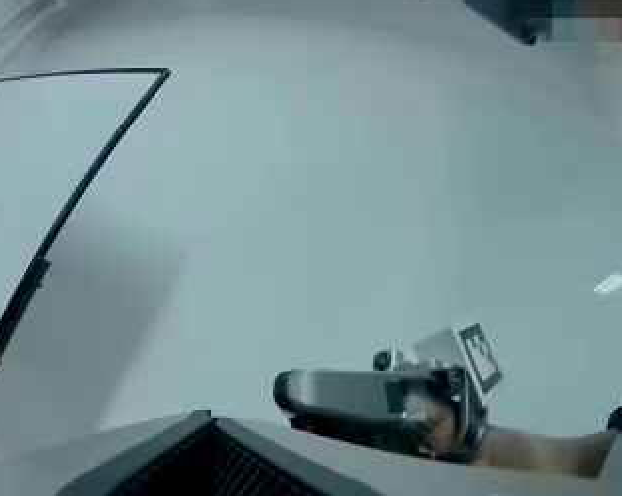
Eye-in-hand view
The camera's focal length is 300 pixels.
estimated depth of the point at <12, 114> (inches) ... 29
the point at <339, 313> / the point at <174, 214> distance (inches) ... 27
the point at <252, 230> range from camera (inches) ... 41
the point at <84, 327> distance from viewpoint (inches) ... 34
depth of the point at <335, 88> (inches) ... 51
Euclidean the point at <475, 220>–the point at <252, 230> (inches) ... 31
estimated depth of the point at <174, 214> (inches) ... 41
